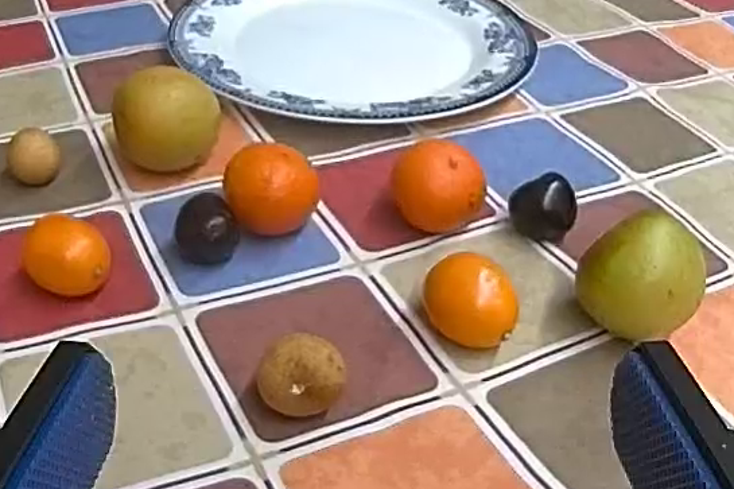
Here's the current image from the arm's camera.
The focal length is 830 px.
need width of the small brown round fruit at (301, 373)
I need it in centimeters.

2.7 centimeters

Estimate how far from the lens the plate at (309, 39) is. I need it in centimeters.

50.6 centimeters

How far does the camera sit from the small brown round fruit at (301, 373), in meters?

0.253 meters

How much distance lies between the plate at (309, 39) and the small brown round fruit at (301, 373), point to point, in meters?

0.285 meters

